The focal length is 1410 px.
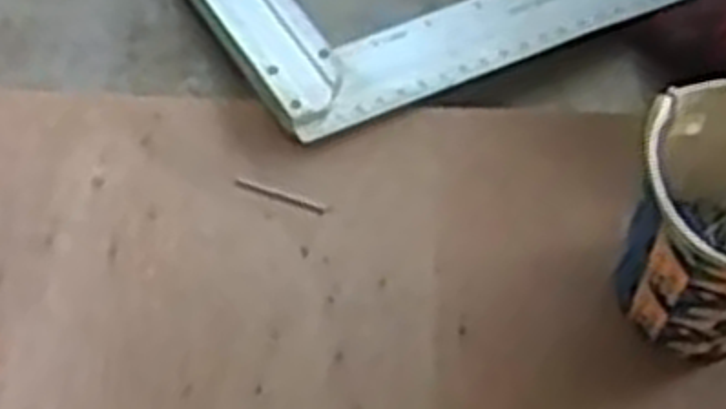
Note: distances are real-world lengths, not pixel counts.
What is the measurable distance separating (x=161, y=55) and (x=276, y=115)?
6.9 centimetres

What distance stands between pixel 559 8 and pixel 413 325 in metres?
0.160

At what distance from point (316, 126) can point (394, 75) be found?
40 millimetres

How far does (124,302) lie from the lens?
528 millimetres

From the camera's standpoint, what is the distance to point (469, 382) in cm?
52.6

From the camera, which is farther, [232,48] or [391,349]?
[232,48]

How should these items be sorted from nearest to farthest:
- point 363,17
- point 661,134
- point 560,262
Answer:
point 661,134
point 560,262
point 363,17

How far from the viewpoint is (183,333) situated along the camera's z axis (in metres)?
0.523

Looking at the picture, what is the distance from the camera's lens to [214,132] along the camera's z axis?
567 mm

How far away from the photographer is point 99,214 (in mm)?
545

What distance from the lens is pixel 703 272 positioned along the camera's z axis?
470mm

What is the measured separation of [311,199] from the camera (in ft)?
1.817

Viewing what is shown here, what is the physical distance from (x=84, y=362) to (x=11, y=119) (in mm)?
110

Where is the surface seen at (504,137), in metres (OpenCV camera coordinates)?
(0.058, -0.027, 0.584)

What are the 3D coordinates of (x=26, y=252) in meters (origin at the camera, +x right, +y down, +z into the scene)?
(-0.129, 0.019, 0.534)

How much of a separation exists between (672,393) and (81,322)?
220 mm

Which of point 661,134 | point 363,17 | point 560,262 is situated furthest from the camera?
point 363,17

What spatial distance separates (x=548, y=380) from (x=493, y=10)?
17.1cm

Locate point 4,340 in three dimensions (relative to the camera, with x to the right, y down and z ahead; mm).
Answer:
(-132, 50, 512)

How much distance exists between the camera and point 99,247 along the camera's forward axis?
539 millimetres

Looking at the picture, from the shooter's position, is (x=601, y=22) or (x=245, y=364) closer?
(x=245, y=364)

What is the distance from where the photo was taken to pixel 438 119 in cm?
58.3

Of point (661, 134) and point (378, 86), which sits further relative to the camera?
point (378, 86)
